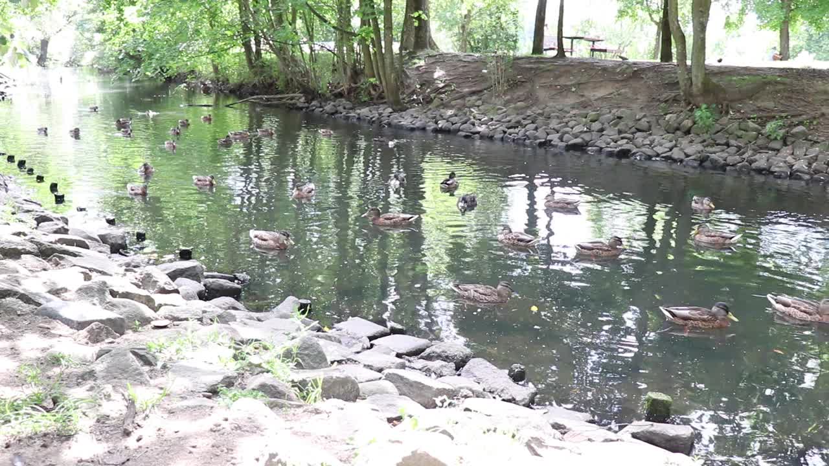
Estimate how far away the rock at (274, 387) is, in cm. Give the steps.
Endpoints: (247, 380), (298, 399)
Physical size ≈ 38.5 cm
Size in the image = √((298 - 247)² + (399 - 380)²) = 54 px
Focal length ≈ 750 px
Distance = focal length × physical size / size in the image = 750 × 38.5 / 54 = 534.7 cm
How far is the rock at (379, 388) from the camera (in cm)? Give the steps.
Endpoints: (359, 394), (398, 390)
Physical size ≈ 31.7 cm
Size in the image = √((398 - 359)² + (394 - 390)²) = 39 px
Distance = focal length × physical size / size in the image = 750 × 31.7 / 39 = 609.6 cm
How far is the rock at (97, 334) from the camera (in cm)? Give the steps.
Endpoints: (75, 339), (118, 334)
Physical size ≈ 36.5 cm
Size in the image = √((118 - 75)² + (339 - 334)²) = 43 px
Distance = focal length × physical size / size in the image = 750 × 36.5 / 43 = 636.6 cm
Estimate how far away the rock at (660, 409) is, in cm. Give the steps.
Endpoints: (658, 392), (658, 422)
Physical size ≈ 28.6 cm
Size in the image = 422 - 392 = 30 px
Distance = focal length × physical size / size in the image = 750 × 28.6 / 30 = 715.0 cm
